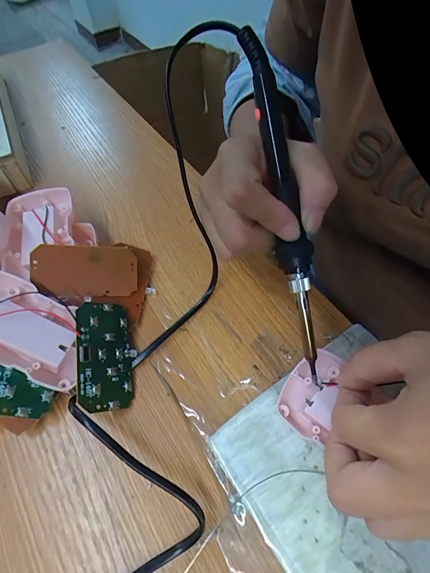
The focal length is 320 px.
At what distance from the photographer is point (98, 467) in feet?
0.668

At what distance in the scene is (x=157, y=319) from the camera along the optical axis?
0.841 feet

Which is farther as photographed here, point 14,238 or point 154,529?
point 14,238

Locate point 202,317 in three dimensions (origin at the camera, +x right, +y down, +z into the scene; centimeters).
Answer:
(-1.0, 2.5, 25.5)

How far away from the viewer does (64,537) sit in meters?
0.185

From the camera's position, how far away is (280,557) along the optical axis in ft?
0.562

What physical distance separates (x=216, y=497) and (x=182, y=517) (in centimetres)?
2.3

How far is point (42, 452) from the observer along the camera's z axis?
0.686 ft

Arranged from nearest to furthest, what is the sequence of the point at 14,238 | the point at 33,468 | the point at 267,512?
the point at 267,512 → the point at 33,468 → the point at 14,238

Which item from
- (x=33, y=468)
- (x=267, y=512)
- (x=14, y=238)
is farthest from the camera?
(x=14, y=238)

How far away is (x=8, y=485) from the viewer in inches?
7.89

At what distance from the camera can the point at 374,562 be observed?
169 millimetres

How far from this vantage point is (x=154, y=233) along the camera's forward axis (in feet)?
0.992

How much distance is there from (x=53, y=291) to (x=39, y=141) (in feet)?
0.797

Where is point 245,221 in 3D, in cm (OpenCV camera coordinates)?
(1.8, -3.7, 18.4)

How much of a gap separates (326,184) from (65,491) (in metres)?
0.242

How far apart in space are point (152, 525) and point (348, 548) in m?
0.110

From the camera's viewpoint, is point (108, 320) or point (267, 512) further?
point (108, 320)

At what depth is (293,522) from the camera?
17.9 centimetres

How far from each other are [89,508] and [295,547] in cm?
12.1

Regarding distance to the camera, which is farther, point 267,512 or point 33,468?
point 33,468

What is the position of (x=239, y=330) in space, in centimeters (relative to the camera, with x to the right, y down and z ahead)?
(1.9, 3.4, 24.9)

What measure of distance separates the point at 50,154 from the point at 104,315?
245 millimetres
